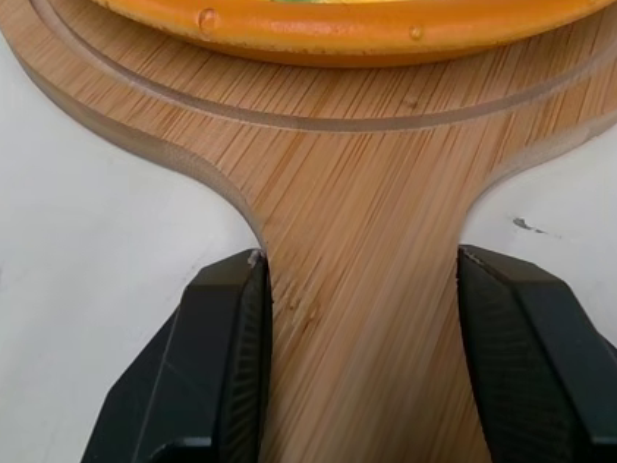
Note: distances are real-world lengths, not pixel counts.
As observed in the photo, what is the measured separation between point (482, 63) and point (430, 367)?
0.208 ft

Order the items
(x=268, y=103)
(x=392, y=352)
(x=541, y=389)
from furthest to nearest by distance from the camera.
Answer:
(x=268, y=103) > (x=392, y=352) > (x=541, y=389)

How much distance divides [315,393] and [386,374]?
0.44 inches

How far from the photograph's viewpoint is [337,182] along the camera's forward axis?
0.11 metres

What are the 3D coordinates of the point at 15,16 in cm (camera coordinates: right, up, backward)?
(-6.6, 4.9, -12.9)

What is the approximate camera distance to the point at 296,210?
0.10 metres

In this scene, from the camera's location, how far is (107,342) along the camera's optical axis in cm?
10.5

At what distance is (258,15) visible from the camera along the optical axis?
103 mm

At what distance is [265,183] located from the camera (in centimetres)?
10.6

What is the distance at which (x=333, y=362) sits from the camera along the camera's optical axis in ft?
0.30

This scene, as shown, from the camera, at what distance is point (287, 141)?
0.363ft

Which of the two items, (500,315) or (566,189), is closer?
(500,315)

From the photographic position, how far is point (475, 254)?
0.302 ft

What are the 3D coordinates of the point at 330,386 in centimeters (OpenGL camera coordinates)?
(0.3, -2.4, -8.9)

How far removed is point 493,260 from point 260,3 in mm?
62

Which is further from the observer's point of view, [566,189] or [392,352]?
[566,189]

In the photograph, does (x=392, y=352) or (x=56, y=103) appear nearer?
(x=392, y=352)

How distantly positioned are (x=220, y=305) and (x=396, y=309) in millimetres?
32

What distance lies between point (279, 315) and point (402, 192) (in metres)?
0.03

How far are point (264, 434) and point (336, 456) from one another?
0.036 feet

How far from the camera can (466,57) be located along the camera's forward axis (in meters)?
0.12

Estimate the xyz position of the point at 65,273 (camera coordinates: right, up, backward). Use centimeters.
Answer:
(-4.7, -0.8, -11.2)

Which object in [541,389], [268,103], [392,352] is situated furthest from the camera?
[268,103]
